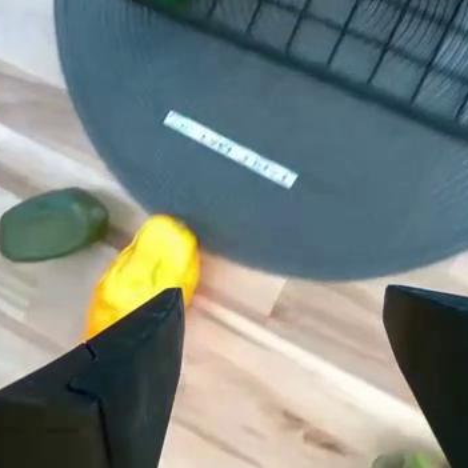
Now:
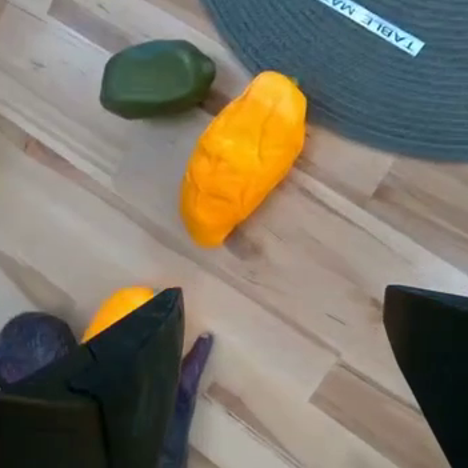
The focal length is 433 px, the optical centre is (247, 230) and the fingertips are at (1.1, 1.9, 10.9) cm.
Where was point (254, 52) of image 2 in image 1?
[145, 189]
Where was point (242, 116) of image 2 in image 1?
[133, 265]
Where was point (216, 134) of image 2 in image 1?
[112, 282]
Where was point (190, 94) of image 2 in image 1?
[84, 240]
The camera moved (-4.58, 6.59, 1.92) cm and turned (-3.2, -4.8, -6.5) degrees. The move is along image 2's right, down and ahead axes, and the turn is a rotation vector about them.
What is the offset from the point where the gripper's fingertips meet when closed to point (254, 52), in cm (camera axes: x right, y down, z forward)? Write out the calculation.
Match in image 1: (145, 189)
Lens distortion: small
Corrected for the turn = (145, 189) rotated by (3.2, 4.8, 6.5) degrees = (189, 156)
Shift in y = 156 - 52 = 104 px
Pixels from centre = 156 - 230 = -74 px
Depth = (focal length * move down - pixels from centre * move ahead) / shift = (433 * 6.59 - (-74) * 1.92) / 104 = (2853.47 - (-142.08)) / 104 = 2995.55 / 104 = 28.8 cm
Right of the camera = (x - centre x) * depth / focal length = (254 - 247) * 28.8 / 433 = 0.5 cm
Down from the camera = (y - centre y) * depth / focal length = (52 - 230) * 28.8 / 433 = -11.8 cm
Offset = (right, down, depth) - fingertips = (0.5, -11.8, 28.8) - (1.1, 1.9, 10.9) = (-0.6, -13.7, 17.9) cm
Is that point where the fingertips would close? no
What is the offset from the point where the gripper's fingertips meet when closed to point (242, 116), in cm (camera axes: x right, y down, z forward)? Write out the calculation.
Match in image 1: (133, 265)
Lens distortion: small
Corrected for the turn = (133, 265) rotated by (3.2, 4.8, 6.5) degrees = (169, 230)
Shift in y = 230 - 116 = 114 px
Pixels from centre = 230 - 230 = 0 px
Depth = (focal length * move down - pixels from centre * move ahead) / shift = (433 * 6.59 - 0 * 1.92) / 114 = (2853.47 - 0) / 114 = 2853.47 / 114 = 25.0 cm
Right of the camera = (x - centre x) * depth / focal length = (242 - 247) * 25.0 / 433 = -0.3 cm
Down from the camera = (y - centre y) * depth / focal length = (116 - 230) * 25.0 / 433 = -6.6 cm
Offset = (right, down, depth) - fingertips = (-0.3, -6.6, 25.0) - (1.1, 1.9, 10.9) = (-1.4, -8.5, 14.1) cm
Is that point where the fingertips would close? no
